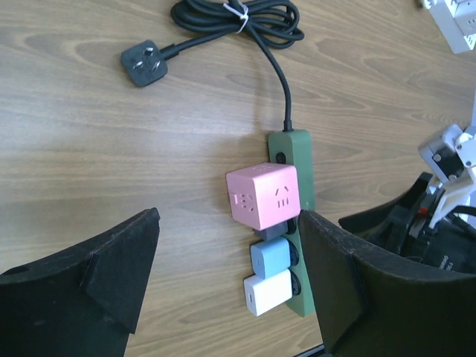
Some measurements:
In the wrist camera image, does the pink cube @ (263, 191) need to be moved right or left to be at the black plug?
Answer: left
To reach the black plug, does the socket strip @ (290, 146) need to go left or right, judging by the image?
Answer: left
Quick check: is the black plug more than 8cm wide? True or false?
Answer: false
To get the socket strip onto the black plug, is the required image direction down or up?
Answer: up
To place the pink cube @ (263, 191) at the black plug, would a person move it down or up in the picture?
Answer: up
